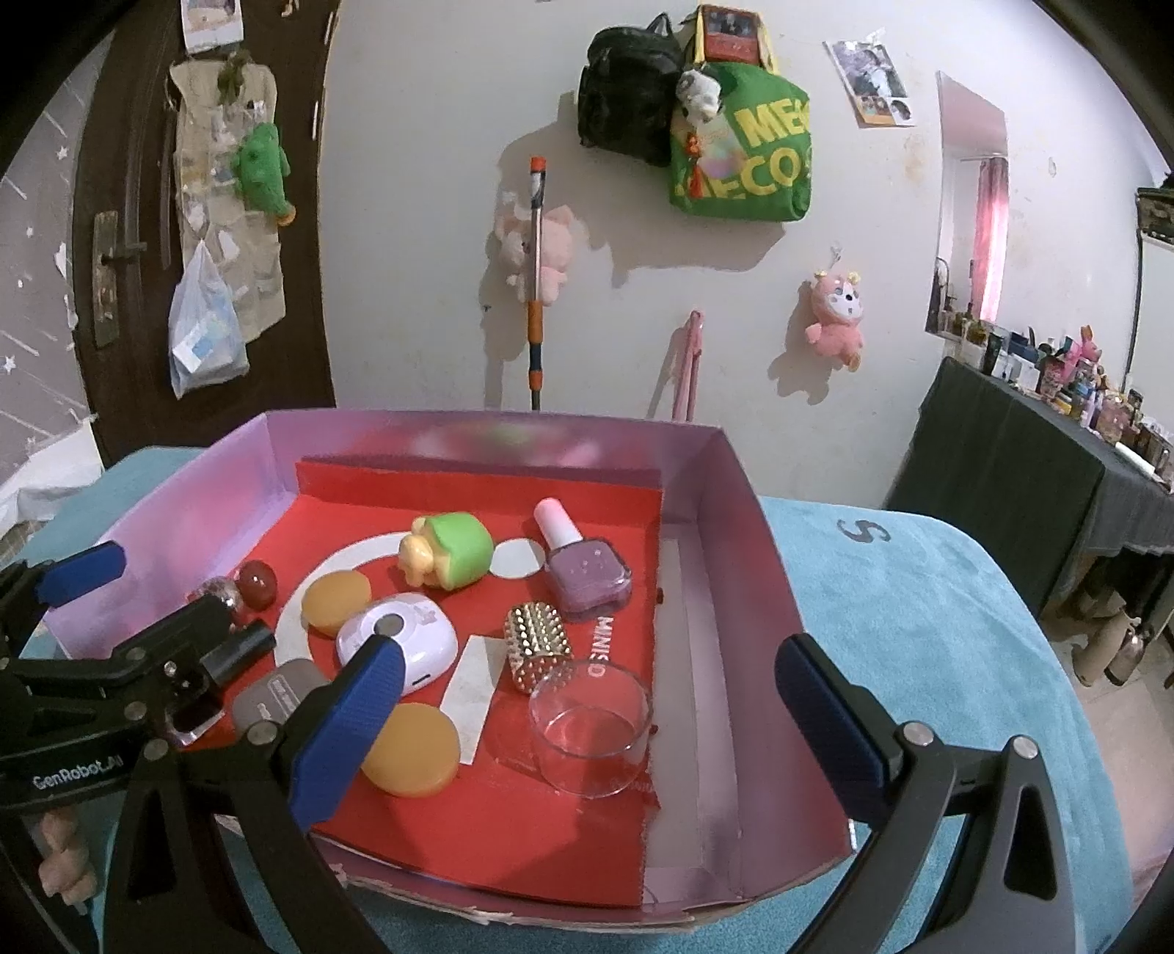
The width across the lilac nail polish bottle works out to 33 mm.
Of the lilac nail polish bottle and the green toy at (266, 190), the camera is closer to the lilac nail polish bottle.
